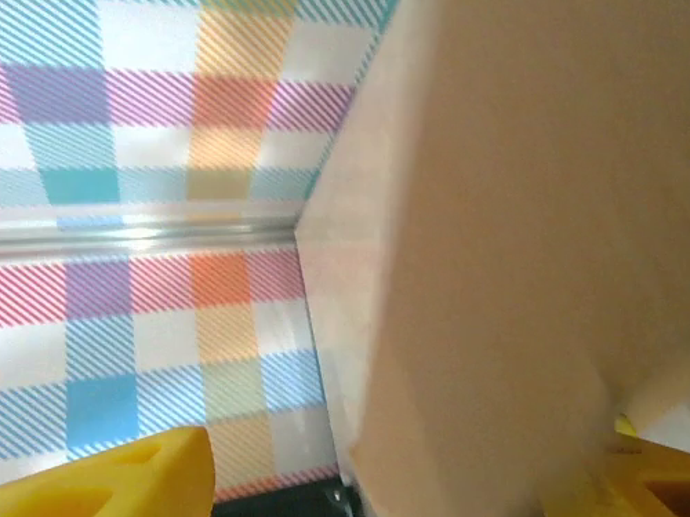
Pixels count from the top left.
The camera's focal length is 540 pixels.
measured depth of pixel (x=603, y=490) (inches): 2.7
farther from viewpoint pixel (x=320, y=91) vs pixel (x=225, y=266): pixel (x=225, y=266)
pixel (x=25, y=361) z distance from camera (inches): 29.1
